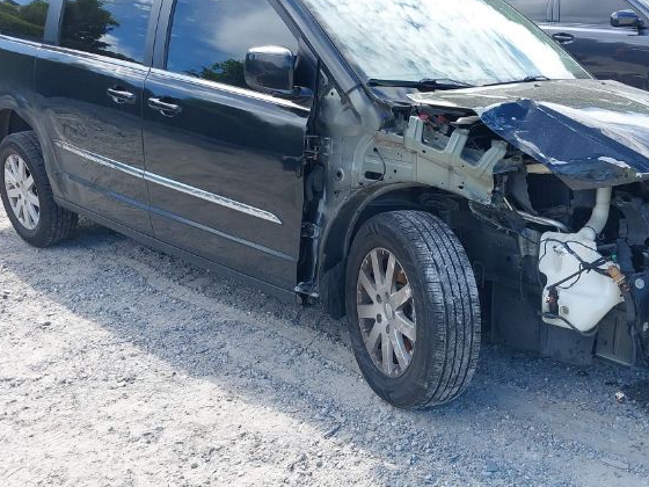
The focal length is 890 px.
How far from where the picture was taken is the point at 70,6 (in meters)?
5.57

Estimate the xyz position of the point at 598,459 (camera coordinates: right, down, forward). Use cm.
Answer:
(107, 84, 344)

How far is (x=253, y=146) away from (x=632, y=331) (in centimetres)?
192

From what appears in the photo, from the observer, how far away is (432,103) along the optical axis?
3683 millimetres

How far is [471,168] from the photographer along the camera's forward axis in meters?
3.45

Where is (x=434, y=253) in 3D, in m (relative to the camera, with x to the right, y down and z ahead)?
(0.44, 0.04, 3.56)

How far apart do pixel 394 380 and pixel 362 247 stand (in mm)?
586

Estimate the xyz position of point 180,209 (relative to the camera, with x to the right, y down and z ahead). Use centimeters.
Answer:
(-76, -18, 477)

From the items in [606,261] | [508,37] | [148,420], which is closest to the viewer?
[606,261]

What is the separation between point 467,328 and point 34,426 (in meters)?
1.88

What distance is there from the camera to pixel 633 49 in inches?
363

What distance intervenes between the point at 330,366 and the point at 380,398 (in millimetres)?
478

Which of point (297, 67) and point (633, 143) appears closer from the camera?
point (633, 143)

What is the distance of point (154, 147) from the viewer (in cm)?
481

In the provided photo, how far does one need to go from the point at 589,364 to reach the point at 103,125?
3.05 meters

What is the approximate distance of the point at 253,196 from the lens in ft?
14.0

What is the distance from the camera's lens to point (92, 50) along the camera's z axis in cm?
530

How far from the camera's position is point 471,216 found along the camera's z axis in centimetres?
382

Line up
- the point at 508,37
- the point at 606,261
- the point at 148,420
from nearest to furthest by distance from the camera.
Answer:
the point at 606,261, the point at 148,420, the point at 508,37

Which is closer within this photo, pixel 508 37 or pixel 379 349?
pixel 379 349

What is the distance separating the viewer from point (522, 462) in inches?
136

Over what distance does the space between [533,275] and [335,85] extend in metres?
1.21
